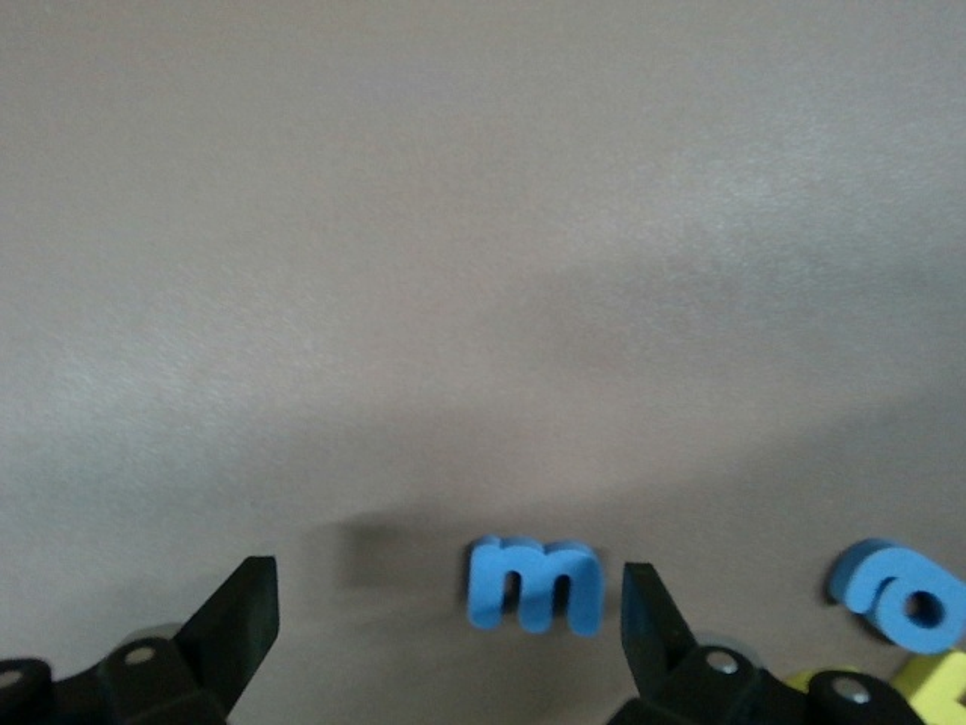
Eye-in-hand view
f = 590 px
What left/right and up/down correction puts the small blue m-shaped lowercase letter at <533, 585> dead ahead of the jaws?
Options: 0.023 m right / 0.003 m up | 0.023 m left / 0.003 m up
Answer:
0.023 m right / 0.003 m up
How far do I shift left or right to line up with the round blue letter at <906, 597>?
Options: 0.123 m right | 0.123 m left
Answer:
0.123 m right
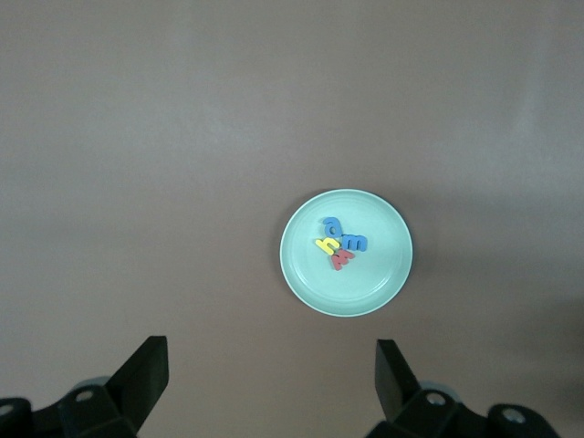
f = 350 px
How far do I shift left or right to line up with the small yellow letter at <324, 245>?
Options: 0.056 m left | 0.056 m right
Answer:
0.056 m right
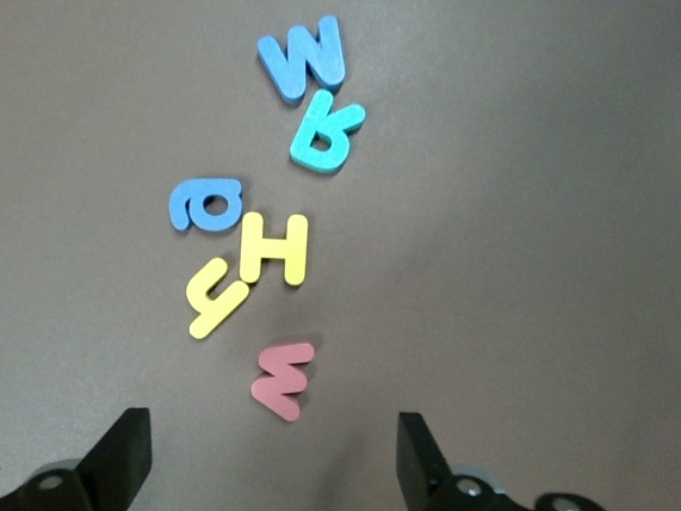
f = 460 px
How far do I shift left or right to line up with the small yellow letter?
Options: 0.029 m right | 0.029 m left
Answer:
0.029 m left
